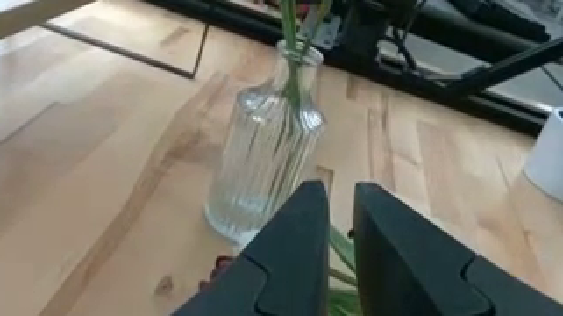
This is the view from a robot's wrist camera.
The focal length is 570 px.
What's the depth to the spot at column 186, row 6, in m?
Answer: approximately 0.803m
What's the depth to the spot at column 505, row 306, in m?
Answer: approximately 0.062m
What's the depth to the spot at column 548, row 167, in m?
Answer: approximately 0.650m
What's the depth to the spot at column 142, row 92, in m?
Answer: approximately 0.566m
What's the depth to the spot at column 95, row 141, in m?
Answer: approximately 0.469m
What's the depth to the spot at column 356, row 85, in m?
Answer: approximately 0.790m
